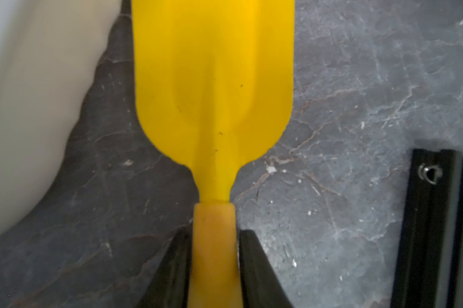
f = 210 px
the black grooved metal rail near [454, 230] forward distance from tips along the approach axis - 1.1 cm
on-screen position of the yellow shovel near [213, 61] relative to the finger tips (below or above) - above
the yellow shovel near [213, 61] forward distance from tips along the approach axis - 4.2 cm
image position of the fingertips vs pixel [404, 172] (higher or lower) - lower
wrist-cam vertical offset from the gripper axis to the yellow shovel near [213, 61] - 6.9 cm up
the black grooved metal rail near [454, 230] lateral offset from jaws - 12.7 cm right
